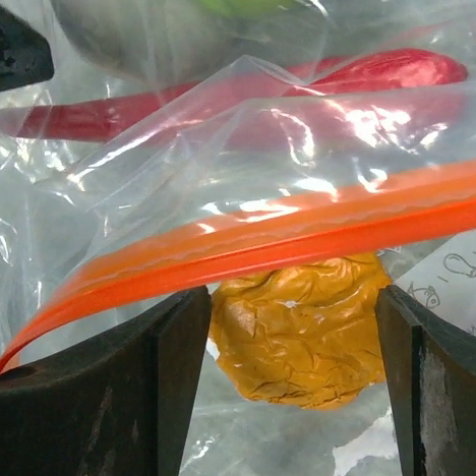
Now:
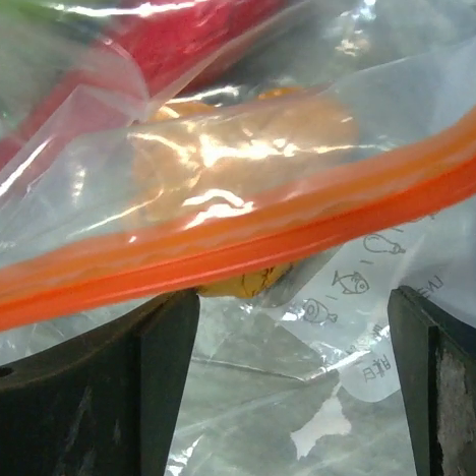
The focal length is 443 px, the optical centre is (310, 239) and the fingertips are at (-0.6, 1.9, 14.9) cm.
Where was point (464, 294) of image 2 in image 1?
out of view
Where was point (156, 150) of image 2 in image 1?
[281, 126]
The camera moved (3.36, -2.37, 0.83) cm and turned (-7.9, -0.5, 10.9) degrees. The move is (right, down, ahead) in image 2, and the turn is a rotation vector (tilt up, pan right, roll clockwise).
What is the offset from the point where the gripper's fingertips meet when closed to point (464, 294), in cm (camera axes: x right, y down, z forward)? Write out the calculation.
Match in image 1: out of view, so can't triangulate
Depth by eye ≈ 14.6 cm
Right of the camera = (x - centre x) × depth / focal length = (464 - 310) × 14.6 / 443 = 5.1 cm
Down from the camera = (y - centre y) × depth / focal length = (294 - 239) × 14.6 / 443 = 1.8 cm
From the fingertips = (right, down, depth) - fingertips = (5.1, 1.8, 14.6) - (-0.6, 1.9, 14.9) = (5.7, -0.1, -0.3) cm
If I closed now, would that point be between the fingertips? no
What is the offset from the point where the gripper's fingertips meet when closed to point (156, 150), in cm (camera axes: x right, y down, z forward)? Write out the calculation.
Match in image 1: (281, 126)
Lens distortion: small
Without the rotation = (281, 126) rotated by (7.9, 0.5, -10.9) degrees = (256, 66)
Disparity in x = 256 - 156 = 100 px
Pixels from centre = 256 - 310 = -54 px
Depth = (focal length × move right - pixels from centre × move ahead) / disparity = (443 × 3.36 - (-54) × 0.83) / 100 = (1488.48 - (-44.82)) / 100 = 1533.3 / 100 = 15.3 cm
Right of the camera = (x - centre x) × depth / focal length = (156 - 310) × 15.3 / 443 = -5.3 cm
Down from the camera = (y - centre y) × depth / focal length = (150 - 239) × 15.3 / 443 = -3.1 cm
From the fingertips = (right, down, depth) - fingertips = (-5.3, -3.1, 15.3) - (-0.6, 1.9, 14.9) = (-4.7, -5.0, 0.4) cm
If I closed now, would that point be between the fingertips? no
